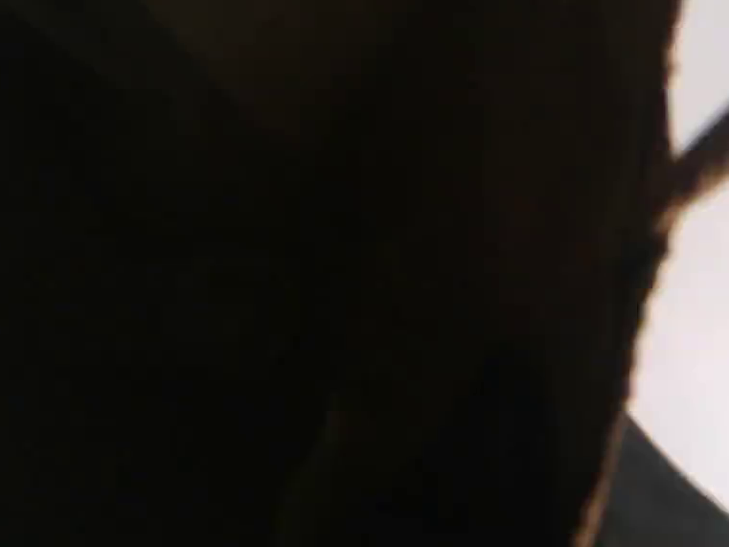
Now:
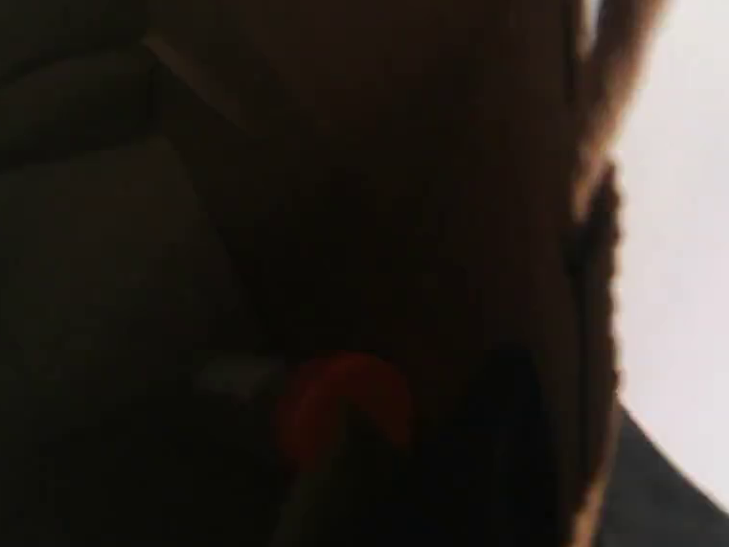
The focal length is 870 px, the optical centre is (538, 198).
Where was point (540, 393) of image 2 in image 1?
on the gripper
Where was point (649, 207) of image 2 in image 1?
out of view
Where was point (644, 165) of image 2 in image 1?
out of view
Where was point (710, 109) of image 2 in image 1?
out of view
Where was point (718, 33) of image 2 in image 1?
out of view
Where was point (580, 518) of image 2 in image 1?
on the gripper
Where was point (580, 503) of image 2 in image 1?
on the gripper
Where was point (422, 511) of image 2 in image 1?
on the gripper
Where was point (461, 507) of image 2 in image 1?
on the gripper
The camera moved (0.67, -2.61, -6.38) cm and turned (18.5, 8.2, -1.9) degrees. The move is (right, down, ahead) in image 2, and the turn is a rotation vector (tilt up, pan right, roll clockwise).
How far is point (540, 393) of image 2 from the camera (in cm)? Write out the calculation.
In image 1: it moves with the camera, so can't triangulate
Depth by eye ≈ 10.0 cm
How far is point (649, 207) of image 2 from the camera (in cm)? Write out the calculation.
In image 1: out of view, so can't triangulate
Depth by eye ≈ 33.2 cm
